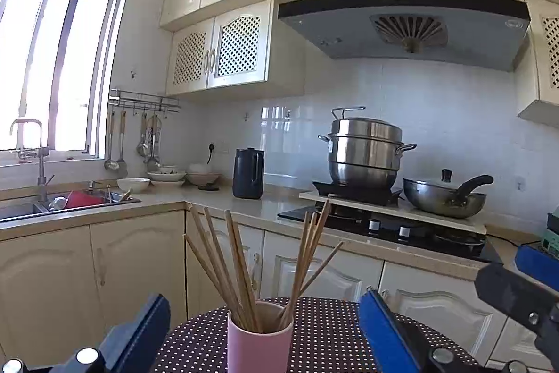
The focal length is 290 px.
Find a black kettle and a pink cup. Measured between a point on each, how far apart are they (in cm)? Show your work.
Black kettle: at (248, 173), depth ≈ 129.3 cm
Pink cup: at (260, 350), depth ≈ 30.6 cm
Offset in the image plane ≈ 35.9 cm
Depth offset = 129.3 − 30.6 = 98.7 cm
Distance = √(offset in the image plane² + depth offset²) = √(35.9² + 98.7²) = 105.0 cm
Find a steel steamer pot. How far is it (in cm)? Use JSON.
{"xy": [365, 154], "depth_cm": 93.1}
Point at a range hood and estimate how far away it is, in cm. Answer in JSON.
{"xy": [403, 29], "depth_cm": 82.2}
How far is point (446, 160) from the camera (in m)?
1.05
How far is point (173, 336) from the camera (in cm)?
44.3
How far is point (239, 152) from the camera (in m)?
1.30
